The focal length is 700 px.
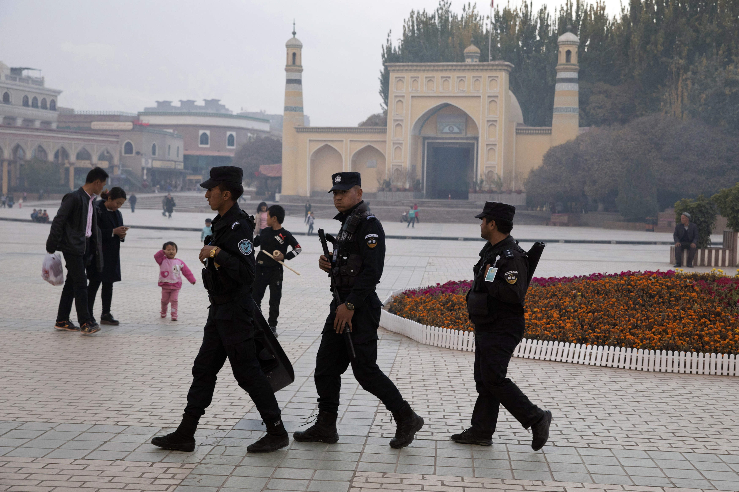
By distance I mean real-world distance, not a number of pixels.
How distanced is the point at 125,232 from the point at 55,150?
57.0 m

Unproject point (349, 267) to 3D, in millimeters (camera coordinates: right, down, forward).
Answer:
(-126, 133, 4316)

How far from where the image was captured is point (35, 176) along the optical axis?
5341 centimetres

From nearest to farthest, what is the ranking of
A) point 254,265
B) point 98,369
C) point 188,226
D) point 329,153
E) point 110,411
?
point 254,265, point 110,411, point 98,369, point 188,226, point 329,153

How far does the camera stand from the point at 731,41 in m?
40.2

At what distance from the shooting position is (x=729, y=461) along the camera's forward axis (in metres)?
4.23

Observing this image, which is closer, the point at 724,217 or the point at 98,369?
the point at 98,369

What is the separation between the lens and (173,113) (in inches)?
3093

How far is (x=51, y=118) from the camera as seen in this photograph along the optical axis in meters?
72.2

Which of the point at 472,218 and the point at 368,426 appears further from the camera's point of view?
the point at 472,218

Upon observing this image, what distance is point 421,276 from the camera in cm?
1399

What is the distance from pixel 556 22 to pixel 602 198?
746 inches

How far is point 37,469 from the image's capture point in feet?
12.7

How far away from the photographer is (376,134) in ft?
154

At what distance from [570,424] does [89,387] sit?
3.68 metres

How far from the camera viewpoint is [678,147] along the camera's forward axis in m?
35.5

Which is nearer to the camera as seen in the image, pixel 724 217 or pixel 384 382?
pixel 384 382

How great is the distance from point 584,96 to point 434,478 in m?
47.7

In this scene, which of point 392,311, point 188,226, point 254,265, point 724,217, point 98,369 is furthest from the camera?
point 188,226

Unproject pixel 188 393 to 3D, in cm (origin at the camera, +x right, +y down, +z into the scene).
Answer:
(-121, 98, 467)

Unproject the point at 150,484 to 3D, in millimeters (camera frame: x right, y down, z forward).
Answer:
(-1161, 1263, 3711)

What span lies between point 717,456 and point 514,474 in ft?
4.43

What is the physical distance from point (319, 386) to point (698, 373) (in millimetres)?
3995
